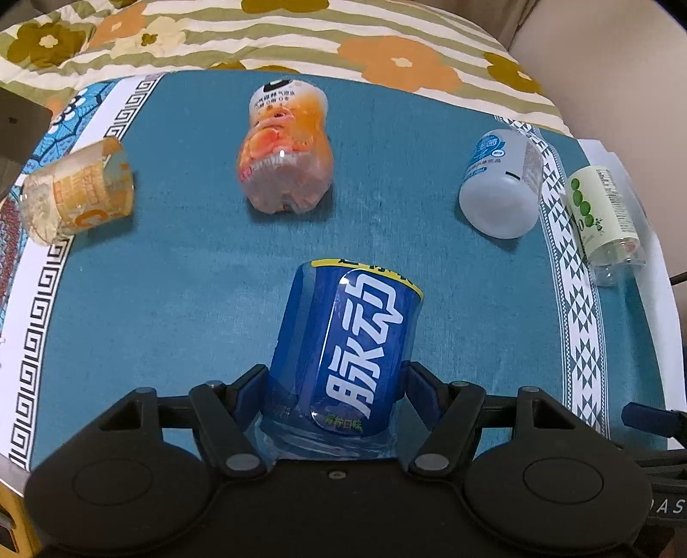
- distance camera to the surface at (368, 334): 5 inches
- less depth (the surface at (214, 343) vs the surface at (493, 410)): The surface at (493, 410)
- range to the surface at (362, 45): 23 inches
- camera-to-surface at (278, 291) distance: 8 inches
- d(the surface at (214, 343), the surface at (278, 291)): 2 inches
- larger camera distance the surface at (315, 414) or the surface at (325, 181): The surface at (325, 181)
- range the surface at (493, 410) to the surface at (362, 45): 31 inches
